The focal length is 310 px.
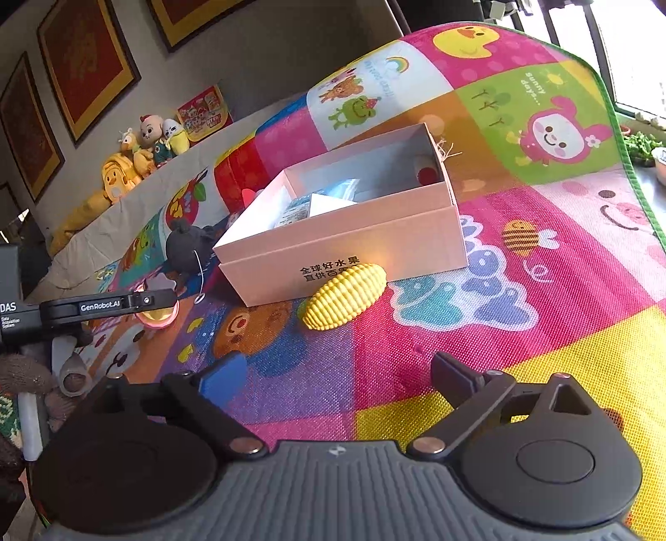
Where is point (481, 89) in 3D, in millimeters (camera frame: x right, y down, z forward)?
(196, -258, 329)

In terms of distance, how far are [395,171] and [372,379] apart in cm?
27.7

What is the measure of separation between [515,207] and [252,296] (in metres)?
0.259

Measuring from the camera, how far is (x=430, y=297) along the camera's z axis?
206mm

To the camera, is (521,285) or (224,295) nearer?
(521,285)

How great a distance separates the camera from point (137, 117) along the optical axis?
1.195 meters

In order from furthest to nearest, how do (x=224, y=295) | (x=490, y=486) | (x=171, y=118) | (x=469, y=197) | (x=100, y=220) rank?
(x=100, y=220) → (x=171, y=118) → (x=224, y=295) → (x=469, y=197) → (x=490, y=486)

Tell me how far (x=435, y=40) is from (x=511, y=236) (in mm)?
393

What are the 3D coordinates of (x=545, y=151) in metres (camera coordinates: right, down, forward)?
(0.256, -0.158, 0.294)

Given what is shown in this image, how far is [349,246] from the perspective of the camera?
0.221m

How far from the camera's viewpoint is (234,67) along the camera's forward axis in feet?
3.456

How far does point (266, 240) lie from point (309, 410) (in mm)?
131

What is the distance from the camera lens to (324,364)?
19.5cm

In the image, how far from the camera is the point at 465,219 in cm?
26.4

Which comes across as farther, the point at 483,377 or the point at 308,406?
the point at 308,406

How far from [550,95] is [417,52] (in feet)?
0.701

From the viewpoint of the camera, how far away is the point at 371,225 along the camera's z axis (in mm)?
208

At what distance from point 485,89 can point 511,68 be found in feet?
0.213

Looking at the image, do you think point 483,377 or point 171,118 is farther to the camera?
point 171,118

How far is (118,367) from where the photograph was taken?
30.0 cm

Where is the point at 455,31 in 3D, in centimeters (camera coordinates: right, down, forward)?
(20.1, -42.1, 37.0)

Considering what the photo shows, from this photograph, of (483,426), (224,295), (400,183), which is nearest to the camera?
(483,426)

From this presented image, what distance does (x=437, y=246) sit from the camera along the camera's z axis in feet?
0.678
